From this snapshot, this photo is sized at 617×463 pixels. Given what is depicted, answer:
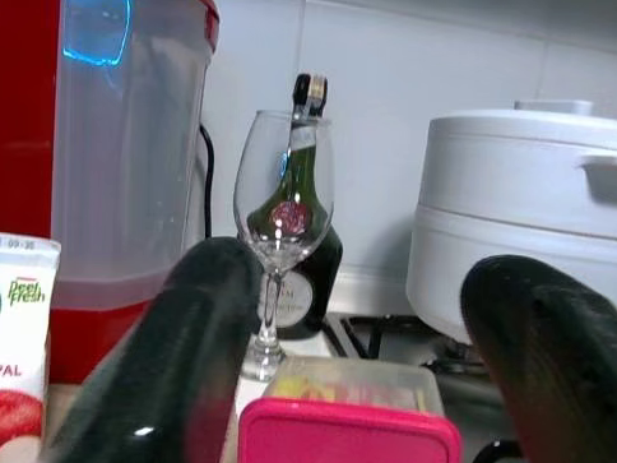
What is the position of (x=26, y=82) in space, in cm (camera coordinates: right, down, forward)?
(-16.3, -8.6, 30.1)

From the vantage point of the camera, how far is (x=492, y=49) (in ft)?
1.91

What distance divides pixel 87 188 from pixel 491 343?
0.29 meters

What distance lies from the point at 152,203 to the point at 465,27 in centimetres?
41.7

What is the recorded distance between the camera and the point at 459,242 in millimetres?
375

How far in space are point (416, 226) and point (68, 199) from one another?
0.862ft

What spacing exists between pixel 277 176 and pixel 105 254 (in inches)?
5.07

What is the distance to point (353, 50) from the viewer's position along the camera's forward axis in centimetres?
56.0

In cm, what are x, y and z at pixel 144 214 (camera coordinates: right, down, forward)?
(-11.0, -1.1, 35.0)

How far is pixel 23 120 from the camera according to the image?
304 mm

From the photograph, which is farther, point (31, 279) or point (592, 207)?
point (592, 207)

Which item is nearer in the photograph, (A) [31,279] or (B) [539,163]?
(A) [31,279]

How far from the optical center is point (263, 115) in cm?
38.4

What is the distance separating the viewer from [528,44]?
589 millimetres

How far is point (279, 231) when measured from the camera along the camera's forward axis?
15.26 inches

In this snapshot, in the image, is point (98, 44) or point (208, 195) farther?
point (208, 195)

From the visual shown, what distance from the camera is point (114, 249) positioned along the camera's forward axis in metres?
0.33

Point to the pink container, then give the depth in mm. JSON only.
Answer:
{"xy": [347, 462], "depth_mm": 207}
